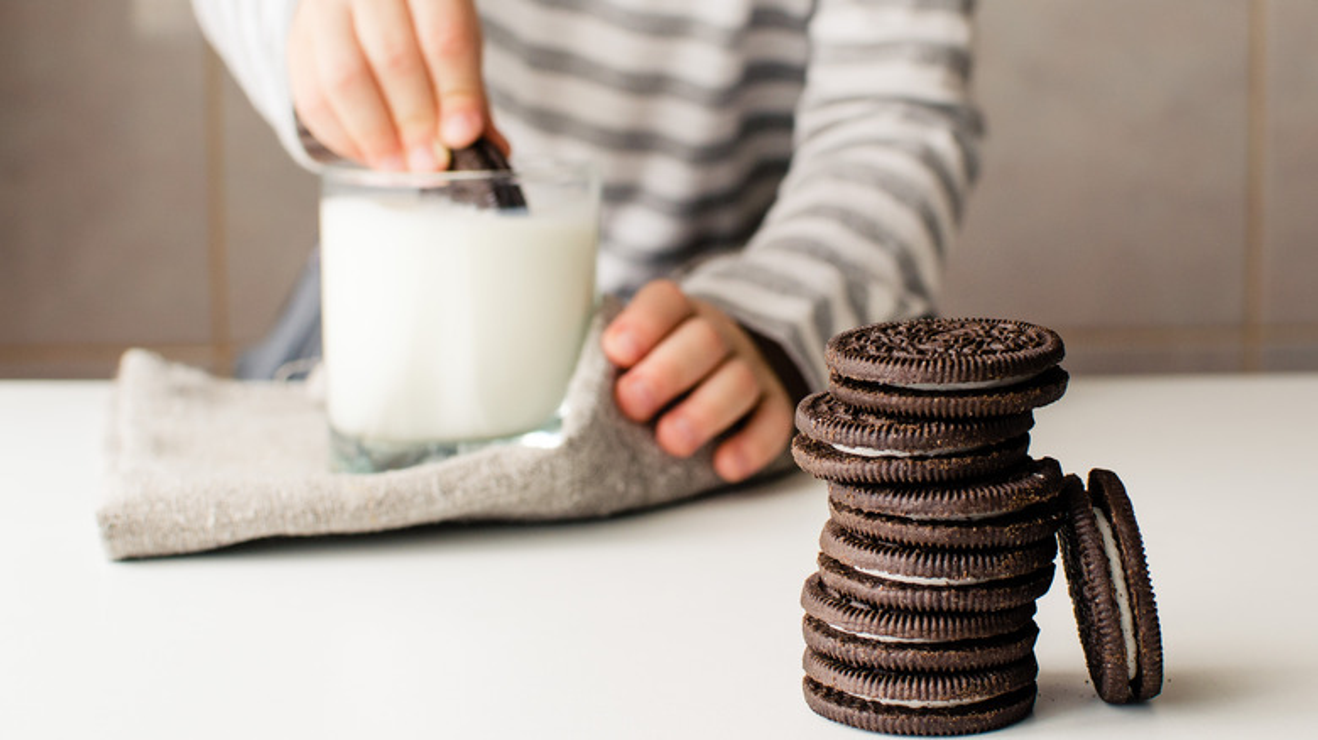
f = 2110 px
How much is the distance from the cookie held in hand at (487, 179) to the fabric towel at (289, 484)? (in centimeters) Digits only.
9.8
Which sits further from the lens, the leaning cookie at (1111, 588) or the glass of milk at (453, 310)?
glass of milk
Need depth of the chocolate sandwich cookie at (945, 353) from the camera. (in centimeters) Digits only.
42.4
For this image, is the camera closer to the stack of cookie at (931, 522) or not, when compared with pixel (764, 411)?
Yes
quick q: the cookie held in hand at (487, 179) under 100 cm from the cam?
Yes
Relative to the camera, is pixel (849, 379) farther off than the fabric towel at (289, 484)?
No
